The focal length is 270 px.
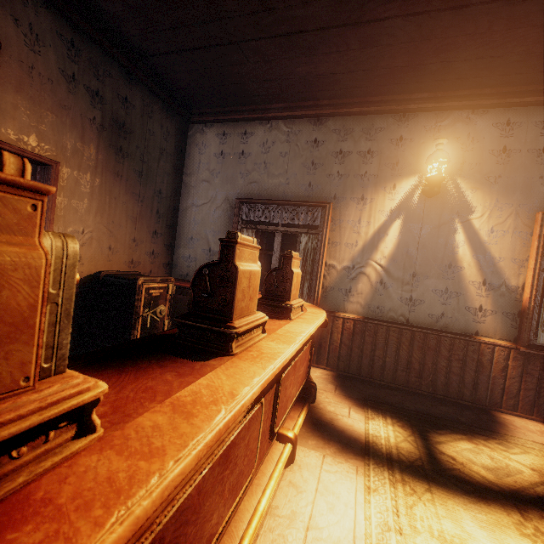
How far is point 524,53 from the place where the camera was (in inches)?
111

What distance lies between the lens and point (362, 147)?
3.93m

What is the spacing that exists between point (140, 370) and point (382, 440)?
2304 millimetres

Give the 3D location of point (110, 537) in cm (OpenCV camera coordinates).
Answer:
(-26, 43, 44)

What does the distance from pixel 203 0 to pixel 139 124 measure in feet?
5.97

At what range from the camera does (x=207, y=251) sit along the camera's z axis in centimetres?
473

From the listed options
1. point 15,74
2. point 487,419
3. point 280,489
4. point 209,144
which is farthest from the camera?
point 209,144

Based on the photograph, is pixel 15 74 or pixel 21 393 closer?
pixel 21 393

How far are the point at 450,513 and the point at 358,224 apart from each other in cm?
313

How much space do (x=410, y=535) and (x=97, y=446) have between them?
1.84m

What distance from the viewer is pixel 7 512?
0.45 meters

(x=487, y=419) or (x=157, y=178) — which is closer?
(x=487, y=419)

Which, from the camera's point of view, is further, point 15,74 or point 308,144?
point 308,144

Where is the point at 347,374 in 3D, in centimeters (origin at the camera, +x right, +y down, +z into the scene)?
(108, 148, 392)

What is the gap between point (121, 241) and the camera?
387 cm

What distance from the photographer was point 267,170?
4398mm

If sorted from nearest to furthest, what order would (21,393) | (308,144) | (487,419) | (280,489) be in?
(21,393)
(280,489)
(487,419)
(308,144)

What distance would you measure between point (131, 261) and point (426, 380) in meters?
4.47

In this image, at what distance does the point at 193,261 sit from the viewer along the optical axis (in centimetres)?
482

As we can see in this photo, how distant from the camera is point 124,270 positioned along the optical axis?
3990mm

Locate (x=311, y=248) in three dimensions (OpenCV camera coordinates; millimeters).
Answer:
(595, -352, 4094)

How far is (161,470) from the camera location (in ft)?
1.89

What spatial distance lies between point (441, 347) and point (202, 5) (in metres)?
4.75
